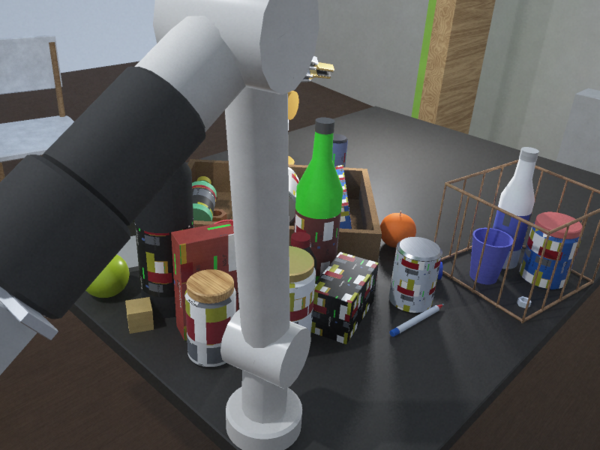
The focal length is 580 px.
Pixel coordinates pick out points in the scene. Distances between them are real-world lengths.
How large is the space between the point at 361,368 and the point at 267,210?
0.40 m

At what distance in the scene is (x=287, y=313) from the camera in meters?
0.64

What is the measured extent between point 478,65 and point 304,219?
2.05m

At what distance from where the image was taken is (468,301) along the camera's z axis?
3.320 ft

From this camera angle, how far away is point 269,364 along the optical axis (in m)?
0.64

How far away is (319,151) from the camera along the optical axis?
35.39 inches

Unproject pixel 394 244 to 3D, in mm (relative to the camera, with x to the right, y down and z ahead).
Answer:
(184, 39, 1134)

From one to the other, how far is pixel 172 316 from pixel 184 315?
79 mm

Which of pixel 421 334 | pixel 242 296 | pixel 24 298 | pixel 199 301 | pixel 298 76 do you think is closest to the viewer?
pixel 24 298

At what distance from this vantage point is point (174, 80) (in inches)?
12.99

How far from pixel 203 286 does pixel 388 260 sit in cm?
44.5

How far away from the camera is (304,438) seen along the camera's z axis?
28.76 inches

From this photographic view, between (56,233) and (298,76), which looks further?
(298,76)

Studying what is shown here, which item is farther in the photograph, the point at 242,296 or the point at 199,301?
the point at 199,301

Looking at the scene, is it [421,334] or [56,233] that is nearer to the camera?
[56,233]

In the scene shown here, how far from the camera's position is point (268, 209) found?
544 mm

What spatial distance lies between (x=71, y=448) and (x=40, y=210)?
166.3cm

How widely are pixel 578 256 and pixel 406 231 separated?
364mm

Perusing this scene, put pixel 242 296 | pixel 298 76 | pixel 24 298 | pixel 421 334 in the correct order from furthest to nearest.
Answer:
pixel 421 334 → pixel 242 296 → pixel 298 76 → pixel 24 298

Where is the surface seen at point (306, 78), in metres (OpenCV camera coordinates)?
(0.018, -0.405, 1.604)

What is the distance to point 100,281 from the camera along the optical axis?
3.024 feet

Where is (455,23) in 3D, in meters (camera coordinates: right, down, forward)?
(0.642, -0.831, 2.397)

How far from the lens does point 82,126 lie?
1.041 ft
